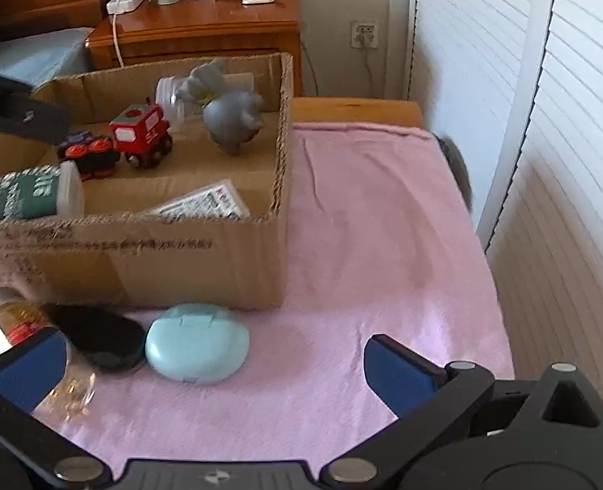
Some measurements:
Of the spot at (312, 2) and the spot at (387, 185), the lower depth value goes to the spot at (387, 185).
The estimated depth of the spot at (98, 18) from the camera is ninety-eight centimetres.
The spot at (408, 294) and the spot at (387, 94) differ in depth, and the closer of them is the spot at (408, 294).
